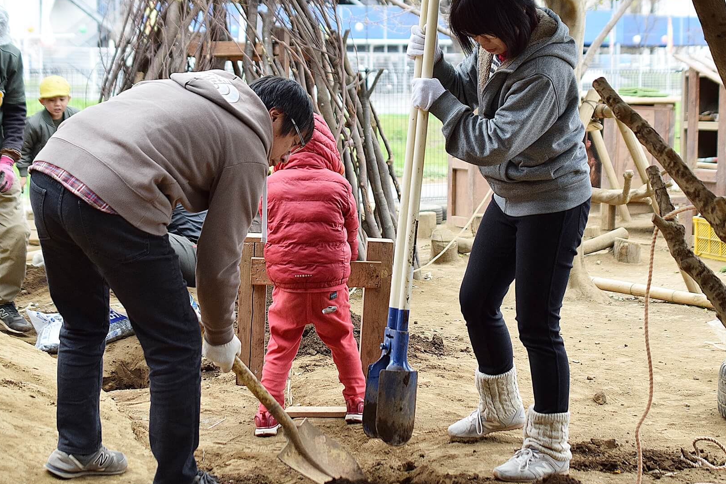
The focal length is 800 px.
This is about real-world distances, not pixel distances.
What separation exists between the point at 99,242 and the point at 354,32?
24235 millimetres

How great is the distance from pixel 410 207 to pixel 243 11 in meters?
3.30

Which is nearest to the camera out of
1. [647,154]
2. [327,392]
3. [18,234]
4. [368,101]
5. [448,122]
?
[448,122]

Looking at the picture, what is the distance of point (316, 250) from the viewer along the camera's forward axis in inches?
126

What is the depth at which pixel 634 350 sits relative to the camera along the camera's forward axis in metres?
4.81

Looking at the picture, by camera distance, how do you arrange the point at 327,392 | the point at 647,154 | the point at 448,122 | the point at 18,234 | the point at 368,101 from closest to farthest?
the point at 448,122
the point at 327,392
the point at 18,234
the point at 368,101
the point at 647,154

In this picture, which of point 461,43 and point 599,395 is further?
point 599,395

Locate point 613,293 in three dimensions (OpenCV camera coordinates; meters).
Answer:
(2.08, 0.43, 6.63)

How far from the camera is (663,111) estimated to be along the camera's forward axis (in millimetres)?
10510

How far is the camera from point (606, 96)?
6.05 feet

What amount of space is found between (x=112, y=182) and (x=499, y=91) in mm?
1295

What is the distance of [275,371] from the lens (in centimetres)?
326

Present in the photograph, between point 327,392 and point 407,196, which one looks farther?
point 327,392

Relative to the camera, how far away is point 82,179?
6.85 ft

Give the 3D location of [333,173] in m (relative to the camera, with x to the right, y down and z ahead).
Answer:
(-0.12, -0.28, 3.33)

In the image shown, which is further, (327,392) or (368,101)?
(368,101)

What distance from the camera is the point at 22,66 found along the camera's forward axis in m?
4.98

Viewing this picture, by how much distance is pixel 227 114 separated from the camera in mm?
2209

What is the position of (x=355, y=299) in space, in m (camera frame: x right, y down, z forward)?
(-0.05, 0.43, 5.99)

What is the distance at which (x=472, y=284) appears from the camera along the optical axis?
2854mm

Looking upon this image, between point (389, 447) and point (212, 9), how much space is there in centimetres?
381

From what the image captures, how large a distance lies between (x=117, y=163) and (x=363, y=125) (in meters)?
4.23

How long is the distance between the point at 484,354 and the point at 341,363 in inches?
26.5
